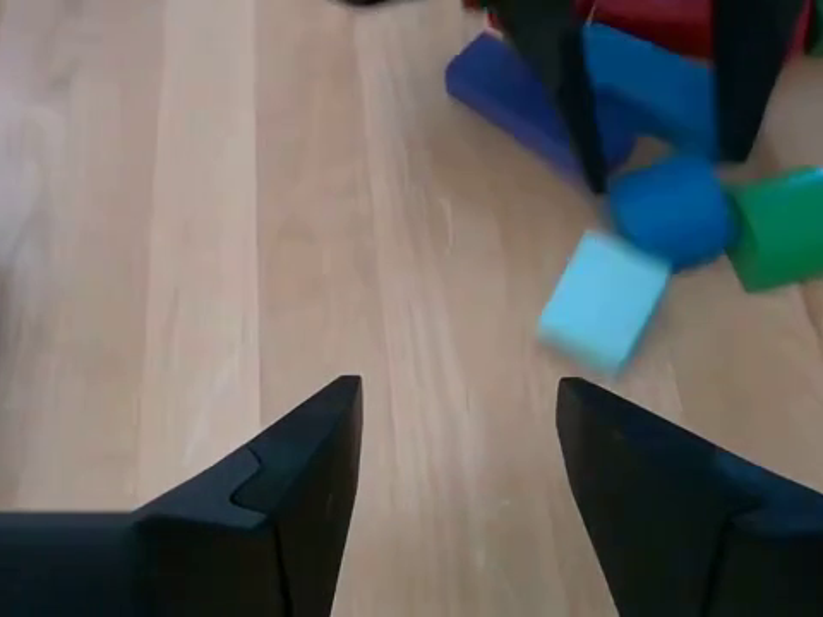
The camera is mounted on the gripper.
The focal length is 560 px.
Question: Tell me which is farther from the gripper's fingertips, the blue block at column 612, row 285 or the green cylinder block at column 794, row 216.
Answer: the green cylinder block

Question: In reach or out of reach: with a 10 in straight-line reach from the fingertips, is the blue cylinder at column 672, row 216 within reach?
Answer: yes

